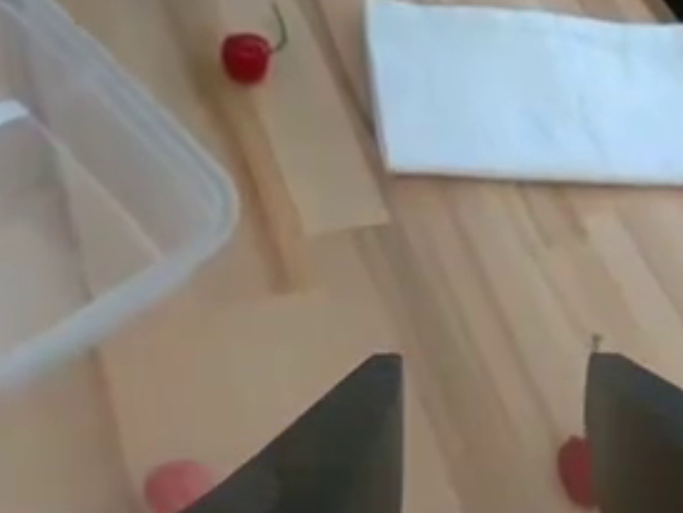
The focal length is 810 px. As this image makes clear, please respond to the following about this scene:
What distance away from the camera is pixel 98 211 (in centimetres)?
35.1

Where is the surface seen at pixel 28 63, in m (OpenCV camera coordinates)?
(-0.135, -0.084, 0.367)

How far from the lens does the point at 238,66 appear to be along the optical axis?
1.307 feet

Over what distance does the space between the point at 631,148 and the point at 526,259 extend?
100mm

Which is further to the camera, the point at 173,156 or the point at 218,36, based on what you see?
the point at 218,36

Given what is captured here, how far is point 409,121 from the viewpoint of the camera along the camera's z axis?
40.1cm

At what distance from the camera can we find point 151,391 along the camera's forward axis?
0.312 m

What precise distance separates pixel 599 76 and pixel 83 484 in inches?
13.11

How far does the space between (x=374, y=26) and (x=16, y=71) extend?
0.176m

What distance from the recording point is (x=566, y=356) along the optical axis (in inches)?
13.79

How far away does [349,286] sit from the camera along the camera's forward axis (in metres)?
0.351

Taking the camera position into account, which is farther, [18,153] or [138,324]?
[18,153]

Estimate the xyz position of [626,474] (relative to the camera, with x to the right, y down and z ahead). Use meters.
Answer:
(0.032, 0.024, 0.087)

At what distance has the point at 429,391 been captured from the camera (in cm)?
33.0

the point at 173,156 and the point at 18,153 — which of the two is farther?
the point at 18,153

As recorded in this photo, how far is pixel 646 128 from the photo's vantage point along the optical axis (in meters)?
0.429

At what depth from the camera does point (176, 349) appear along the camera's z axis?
1.060 ft

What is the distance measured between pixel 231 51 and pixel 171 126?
0.320 feet

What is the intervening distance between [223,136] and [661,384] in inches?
12.43

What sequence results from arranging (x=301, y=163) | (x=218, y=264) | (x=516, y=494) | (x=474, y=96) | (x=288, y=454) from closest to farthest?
(x=288, y=454) → (x=516, y=494) → (x=218, y=264) → (x=301, y=163) → (x=474, y=96)

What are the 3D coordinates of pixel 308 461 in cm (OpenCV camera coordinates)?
(-0.3, 1.8, 7.4)

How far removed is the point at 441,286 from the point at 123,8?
21.5cm

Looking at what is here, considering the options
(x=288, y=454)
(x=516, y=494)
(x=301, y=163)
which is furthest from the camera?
(x=301, y=163)
